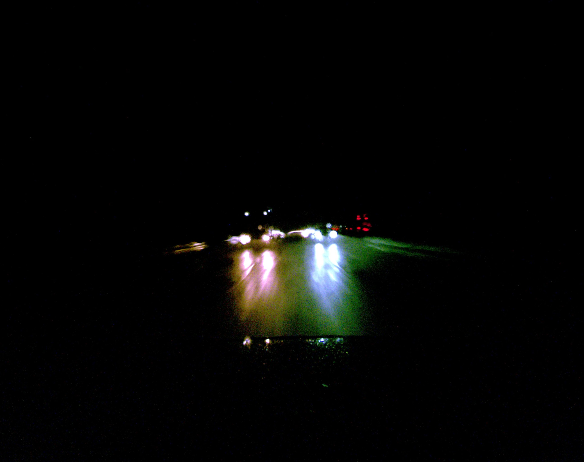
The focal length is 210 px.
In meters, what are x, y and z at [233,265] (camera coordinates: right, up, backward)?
(-3.00, -1.61, -10.27)

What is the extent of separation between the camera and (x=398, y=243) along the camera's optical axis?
1340cm

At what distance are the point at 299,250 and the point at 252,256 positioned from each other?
13.5ft

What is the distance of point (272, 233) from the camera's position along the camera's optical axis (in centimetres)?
2358

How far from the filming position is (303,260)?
11191 mm

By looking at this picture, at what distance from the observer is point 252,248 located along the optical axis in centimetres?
2029

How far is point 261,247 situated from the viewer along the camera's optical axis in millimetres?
21696

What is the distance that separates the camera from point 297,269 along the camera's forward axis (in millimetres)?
8744

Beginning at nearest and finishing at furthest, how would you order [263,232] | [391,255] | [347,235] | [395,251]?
[391,255], [395,251], [263,232], [347,235]

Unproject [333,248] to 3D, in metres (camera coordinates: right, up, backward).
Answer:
(3.51, -1.30, -17.70)

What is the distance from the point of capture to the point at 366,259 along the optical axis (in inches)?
419

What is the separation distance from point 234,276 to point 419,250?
9.56 meters

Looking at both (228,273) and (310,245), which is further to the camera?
(310,245)

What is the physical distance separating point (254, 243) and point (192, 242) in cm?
624

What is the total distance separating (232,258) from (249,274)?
5.49 metres

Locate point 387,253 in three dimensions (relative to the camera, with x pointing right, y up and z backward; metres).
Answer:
(6.14, -1.28, -13.31)

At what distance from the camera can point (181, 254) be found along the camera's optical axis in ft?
39.8

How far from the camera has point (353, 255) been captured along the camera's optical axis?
40.3ft

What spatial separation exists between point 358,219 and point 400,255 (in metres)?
50.7

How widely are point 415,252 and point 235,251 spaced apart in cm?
1355

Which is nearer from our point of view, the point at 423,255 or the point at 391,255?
the point at 423,255

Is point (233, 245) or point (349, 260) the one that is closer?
point (349, 260)

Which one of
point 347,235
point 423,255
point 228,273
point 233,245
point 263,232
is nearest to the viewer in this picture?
point 228,273
